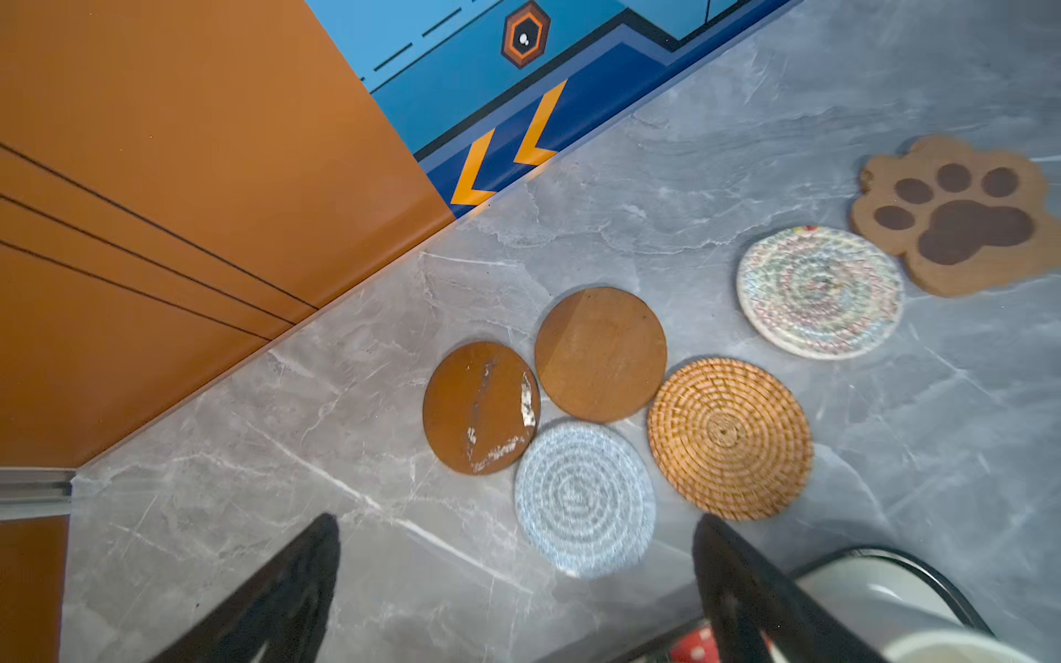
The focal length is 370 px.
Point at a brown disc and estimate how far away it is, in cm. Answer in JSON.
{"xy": [602, 341], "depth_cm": 31.7}
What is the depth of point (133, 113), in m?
0.246
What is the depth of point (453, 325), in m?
0.375
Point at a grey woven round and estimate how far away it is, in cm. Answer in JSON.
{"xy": [583, 487], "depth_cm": 29.2}
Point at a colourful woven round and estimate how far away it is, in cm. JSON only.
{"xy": [819, 286], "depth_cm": 28.6}
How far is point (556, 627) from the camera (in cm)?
27.0
